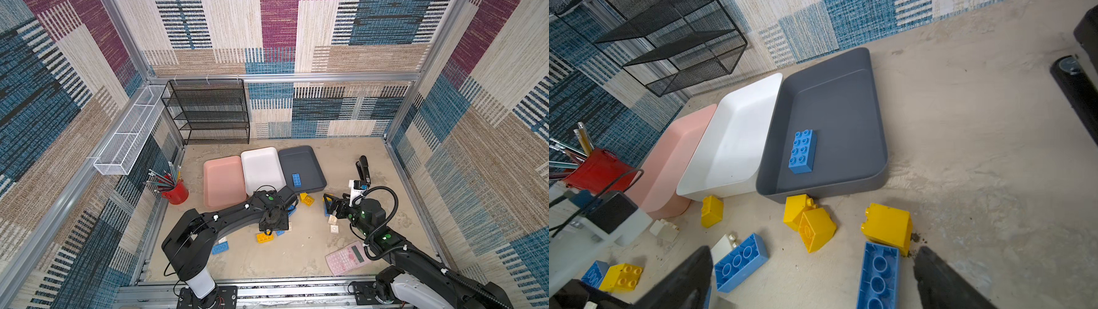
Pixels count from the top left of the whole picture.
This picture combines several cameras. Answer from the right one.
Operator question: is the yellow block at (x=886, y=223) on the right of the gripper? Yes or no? yes
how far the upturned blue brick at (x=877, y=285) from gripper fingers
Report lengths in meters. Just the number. 0.135
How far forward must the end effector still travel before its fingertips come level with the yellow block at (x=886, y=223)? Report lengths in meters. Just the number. 0.086
